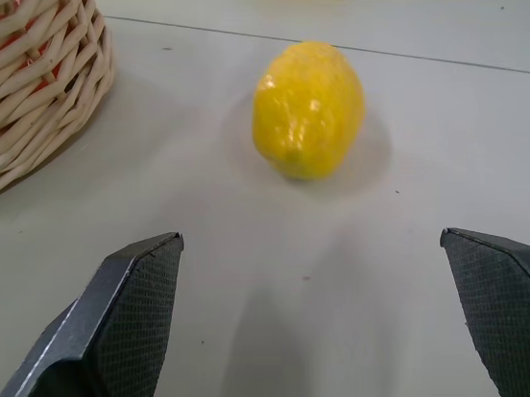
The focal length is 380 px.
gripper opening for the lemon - 1.9 inches
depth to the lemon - 5.8 inches
